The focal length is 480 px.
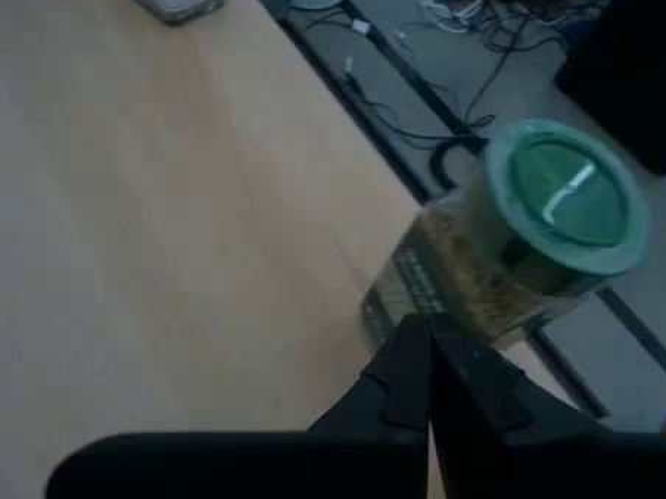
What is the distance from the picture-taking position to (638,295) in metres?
1.481

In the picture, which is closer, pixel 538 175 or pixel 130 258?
pixel 538 175

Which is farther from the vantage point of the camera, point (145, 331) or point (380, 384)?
point (145, 331)

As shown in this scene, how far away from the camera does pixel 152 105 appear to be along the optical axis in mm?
231

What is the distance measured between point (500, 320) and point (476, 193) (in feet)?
0.110

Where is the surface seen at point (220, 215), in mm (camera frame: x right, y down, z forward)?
(-47, -14, 210)

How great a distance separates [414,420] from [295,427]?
4.89 inches

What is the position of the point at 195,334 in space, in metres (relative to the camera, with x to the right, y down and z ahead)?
(-0.051, 0.032, 0.183)

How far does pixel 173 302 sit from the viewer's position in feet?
0.616

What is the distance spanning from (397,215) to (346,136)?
52 millimetres

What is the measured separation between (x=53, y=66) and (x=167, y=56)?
0.049 m

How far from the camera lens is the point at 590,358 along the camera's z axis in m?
1.317

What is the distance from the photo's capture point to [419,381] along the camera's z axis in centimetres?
7.1

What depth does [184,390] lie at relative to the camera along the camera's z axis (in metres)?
0.173

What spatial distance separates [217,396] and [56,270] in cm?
7.5

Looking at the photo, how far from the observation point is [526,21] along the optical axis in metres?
2.057

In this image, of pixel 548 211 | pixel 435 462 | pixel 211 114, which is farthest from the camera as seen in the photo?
pixel 211 114

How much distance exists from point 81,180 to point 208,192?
0.049 meters

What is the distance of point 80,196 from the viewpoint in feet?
0.659

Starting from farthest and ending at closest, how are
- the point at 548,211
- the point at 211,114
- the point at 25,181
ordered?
1. the point at 211,114
2. the point at 25,181
3. the point at 548,211

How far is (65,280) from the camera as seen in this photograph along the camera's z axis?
0.601 ft

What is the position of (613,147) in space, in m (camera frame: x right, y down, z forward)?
(1.119, -0.406, 1.805)

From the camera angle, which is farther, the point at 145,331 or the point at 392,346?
the point at 145,331
